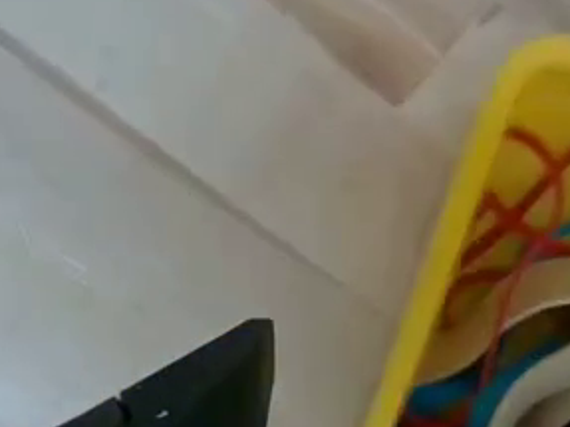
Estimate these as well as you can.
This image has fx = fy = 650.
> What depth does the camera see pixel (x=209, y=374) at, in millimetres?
~83 mm
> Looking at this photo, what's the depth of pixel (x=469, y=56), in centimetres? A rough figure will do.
~15 cm
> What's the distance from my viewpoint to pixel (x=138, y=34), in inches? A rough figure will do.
~6 in
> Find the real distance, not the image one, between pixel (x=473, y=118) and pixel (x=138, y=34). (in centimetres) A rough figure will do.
~8 cm
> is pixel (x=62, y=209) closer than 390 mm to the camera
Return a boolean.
true
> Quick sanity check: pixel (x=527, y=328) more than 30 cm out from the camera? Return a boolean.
false
